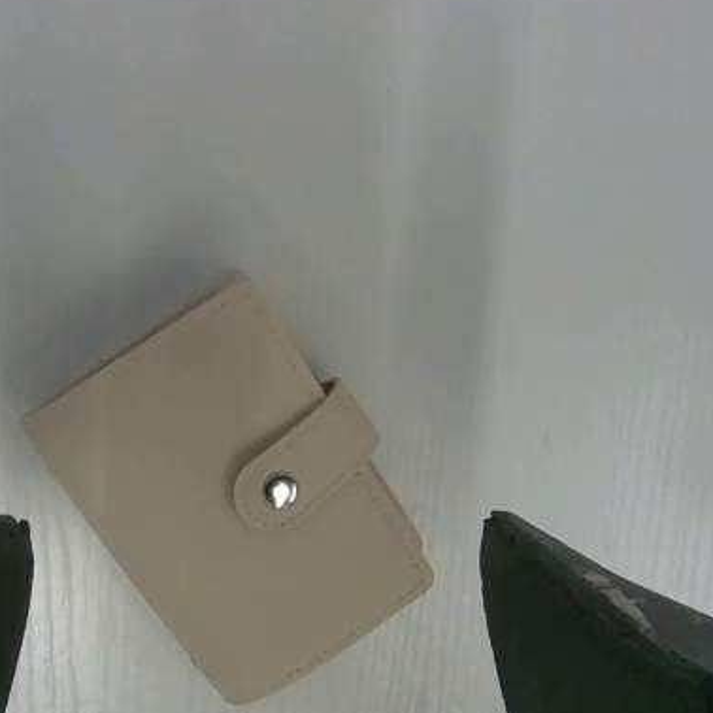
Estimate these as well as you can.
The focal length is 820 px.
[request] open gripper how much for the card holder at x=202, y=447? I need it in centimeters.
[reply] approximately 8 centimeters
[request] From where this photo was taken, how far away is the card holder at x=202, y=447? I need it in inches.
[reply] approximately 9 inches
